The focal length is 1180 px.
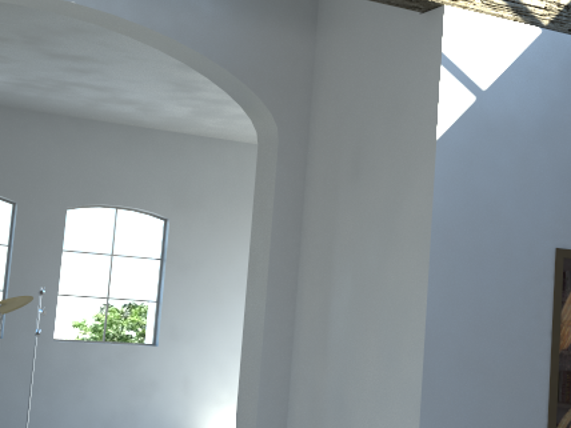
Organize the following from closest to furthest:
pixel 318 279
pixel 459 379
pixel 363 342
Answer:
pixel 459 379 → pixel 363 342 → pixel 318 279

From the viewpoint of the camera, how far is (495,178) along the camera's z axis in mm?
5153

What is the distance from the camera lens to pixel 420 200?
5.10m

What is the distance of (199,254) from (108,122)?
4.90 feet

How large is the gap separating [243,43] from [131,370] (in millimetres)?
5628

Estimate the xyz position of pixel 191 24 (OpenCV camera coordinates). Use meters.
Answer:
(-0.46, -0.94, 5.96)

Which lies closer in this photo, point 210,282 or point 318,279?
point 318,279

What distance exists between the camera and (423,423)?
4.93m

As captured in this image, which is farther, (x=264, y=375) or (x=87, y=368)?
(x=87, y=368)

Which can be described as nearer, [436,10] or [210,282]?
[436,10]

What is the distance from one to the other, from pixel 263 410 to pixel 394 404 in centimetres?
107

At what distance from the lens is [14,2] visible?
19.1 ft

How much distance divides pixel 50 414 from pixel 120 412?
2.07ft

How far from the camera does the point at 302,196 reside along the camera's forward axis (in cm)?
617

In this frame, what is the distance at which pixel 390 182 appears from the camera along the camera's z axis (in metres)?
5.36

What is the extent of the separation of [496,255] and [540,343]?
0.46m

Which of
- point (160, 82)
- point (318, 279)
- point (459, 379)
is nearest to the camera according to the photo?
point (459, 379)

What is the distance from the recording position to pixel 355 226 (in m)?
5.62

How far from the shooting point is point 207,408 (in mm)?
11370

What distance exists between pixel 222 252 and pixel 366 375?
20.5 ft

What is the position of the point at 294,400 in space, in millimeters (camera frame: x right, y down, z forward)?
(48, 936, 6009)

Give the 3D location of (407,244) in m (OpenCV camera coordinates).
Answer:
(0.53, 0.13, 5.16)

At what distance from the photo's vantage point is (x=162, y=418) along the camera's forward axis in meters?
11.2
